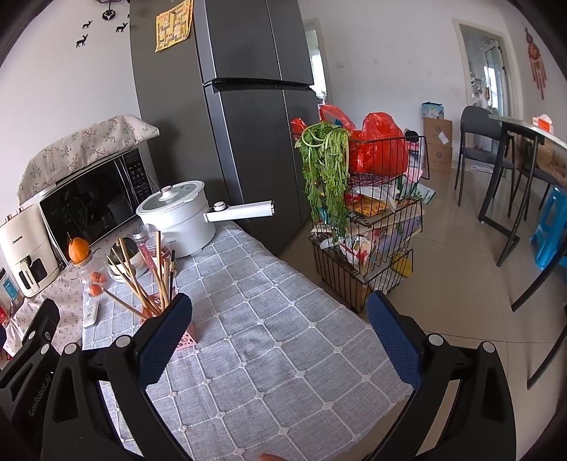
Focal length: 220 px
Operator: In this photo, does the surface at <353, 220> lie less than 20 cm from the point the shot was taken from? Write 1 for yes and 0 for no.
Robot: 0
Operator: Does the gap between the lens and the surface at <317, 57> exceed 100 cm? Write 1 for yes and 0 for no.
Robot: 1
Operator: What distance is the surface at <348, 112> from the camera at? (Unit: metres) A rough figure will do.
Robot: Depth: 2.33 m.
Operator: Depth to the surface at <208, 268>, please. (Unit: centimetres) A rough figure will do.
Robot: 56 cm from the camera.
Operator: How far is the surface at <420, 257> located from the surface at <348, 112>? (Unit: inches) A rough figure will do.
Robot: It comes to 86 in.
